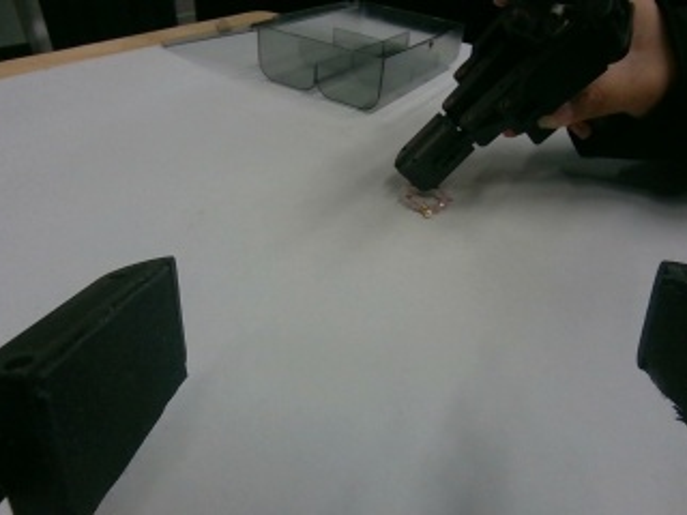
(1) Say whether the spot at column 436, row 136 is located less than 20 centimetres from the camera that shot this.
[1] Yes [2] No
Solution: 2
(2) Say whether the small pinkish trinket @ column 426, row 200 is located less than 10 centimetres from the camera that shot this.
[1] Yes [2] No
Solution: 2
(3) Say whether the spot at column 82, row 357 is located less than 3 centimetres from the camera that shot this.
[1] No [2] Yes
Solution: 1
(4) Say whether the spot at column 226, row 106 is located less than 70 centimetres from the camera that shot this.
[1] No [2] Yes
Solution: 2
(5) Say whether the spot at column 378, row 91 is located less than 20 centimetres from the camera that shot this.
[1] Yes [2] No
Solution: 2
